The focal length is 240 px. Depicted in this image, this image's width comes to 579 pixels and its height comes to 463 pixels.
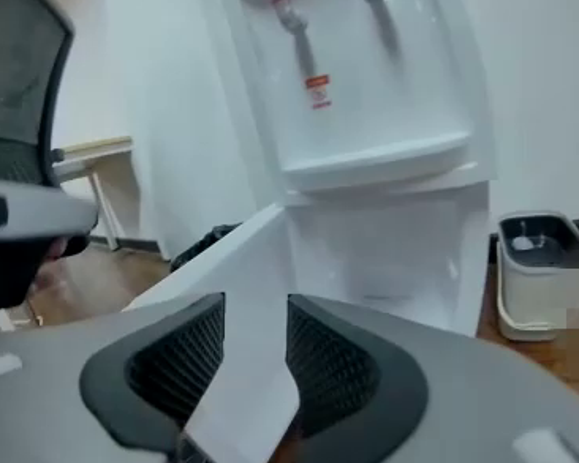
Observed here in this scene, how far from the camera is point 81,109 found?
1031 millimetres

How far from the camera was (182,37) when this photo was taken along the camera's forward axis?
0.480m

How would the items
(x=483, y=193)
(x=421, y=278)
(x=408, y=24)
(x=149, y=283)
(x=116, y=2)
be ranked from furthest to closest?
(x=149, y=283) → (x=116, y=2) → (x=421, y=278) → (x=483, y=193) → (x=408, y=24)

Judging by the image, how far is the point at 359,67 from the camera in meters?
0.252

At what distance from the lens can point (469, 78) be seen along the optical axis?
7.69 inches

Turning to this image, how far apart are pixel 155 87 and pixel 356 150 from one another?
2.265ft

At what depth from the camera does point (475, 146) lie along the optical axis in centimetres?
22.3

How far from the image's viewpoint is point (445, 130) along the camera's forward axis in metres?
0.243

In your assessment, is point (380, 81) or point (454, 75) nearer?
point (454, 75)

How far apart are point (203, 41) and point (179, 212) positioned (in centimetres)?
55.9

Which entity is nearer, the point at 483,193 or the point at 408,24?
the point at 408,24

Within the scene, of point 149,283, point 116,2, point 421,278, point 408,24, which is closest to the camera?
point 408,24

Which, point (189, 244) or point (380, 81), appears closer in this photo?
point (380, 81)

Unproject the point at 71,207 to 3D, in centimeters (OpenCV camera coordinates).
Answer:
(-13.4, -0.8, 11.3)

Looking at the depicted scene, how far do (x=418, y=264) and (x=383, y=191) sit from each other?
0.132 metres

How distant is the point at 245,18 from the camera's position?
0.812ft

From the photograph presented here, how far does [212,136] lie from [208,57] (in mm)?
215

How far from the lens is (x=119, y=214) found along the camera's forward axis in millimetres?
1567

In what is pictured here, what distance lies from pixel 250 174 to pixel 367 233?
1.250 feet

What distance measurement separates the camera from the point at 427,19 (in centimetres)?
18.7

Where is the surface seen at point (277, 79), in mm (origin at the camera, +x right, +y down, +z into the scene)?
(-13, -214, 294)

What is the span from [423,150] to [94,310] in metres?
1.321

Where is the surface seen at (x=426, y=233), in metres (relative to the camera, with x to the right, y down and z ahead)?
(0.187, 0.008, 0.313)
